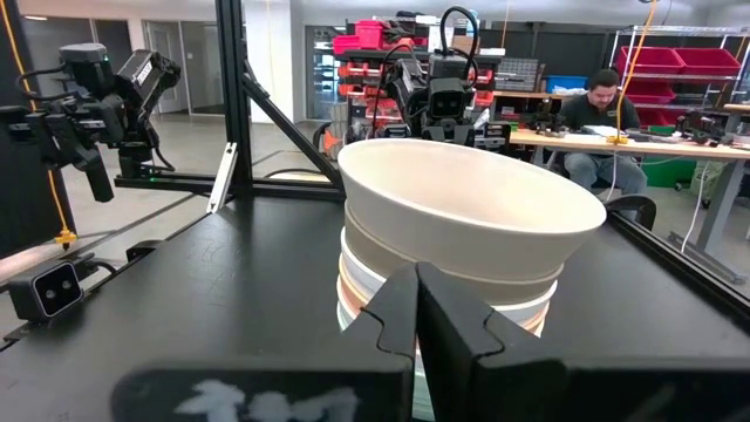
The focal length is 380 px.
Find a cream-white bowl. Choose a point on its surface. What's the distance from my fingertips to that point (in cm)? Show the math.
Where the fingertips would meet: at (414, 276), depth ≈ 10.9 cm
Cream-white bowl: at (415, 183), depth ≈ 30.3 cm
Ahead = object depth − fingertip depth = 30.3 − 10.9 = 19.4 cm
Right of the fingertips ≈ 1.9 cm
Down from the fingertips ≈ -4.1 cm
Distance = √(ahead² + right² + down²) = √(19.4² + 1.9² + (-4.1)²) = 19.9 cm
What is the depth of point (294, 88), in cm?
439.0
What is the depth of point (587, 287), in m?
0.46
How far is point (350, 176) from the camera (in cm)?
20.4
